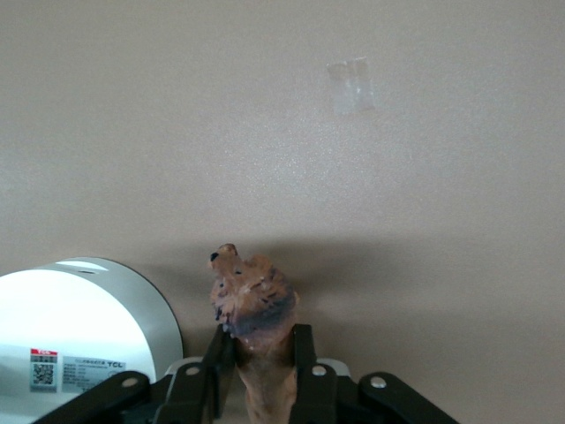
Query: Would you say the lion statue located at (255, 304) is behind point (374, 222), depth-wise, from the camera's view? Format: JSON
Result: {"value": false}
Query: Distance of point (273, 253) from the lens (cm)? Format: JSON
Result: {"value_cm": 19.8}
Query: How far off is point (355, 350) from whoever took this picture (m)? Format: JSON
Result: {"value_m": 0.198}
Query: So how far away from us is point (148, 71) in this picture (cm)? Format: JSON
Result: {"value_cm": 19.7}
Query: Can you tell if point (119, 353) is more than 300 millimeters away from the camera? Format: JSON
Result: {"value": false}
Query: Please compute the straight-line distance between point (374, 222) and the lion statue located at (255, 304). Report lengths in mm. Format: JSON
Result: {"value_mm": 93}
